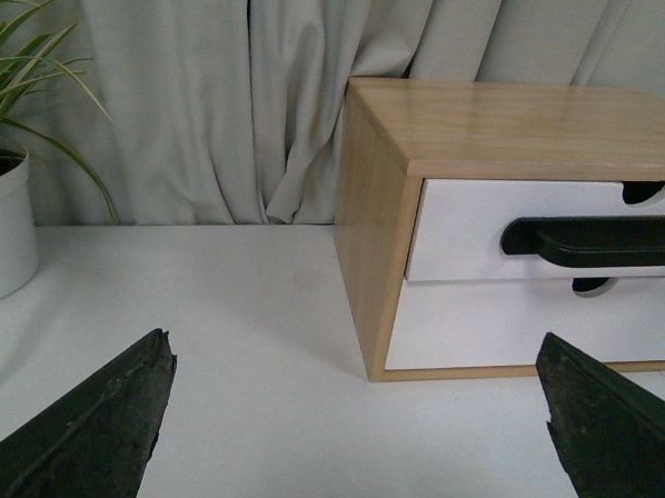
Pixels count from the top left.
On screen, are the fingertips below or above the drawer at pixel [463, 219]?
below
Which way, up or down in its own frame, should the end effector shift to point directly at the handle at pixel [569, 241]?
down
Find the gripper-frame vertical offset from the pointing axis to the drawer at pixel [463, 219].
2.2 inches down
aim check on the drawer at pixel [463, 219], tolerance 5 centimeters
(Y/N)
N
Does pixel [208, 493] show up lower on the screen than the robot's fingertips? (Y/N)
Y
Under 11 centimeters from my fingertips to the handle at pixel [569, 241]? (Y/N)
N
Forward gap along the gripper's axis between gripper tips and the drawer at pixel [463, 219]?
7.7 inches
